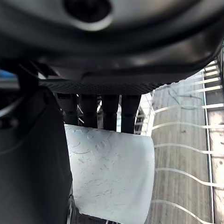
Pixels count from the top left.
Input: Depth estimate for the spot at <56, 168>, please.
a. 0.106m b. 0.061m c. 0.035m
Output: b
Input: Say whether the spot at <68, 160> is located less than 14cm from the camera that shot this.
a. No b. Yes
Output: b
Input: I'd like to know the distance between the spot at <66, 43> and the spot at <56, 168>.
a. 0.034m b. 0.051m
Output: b
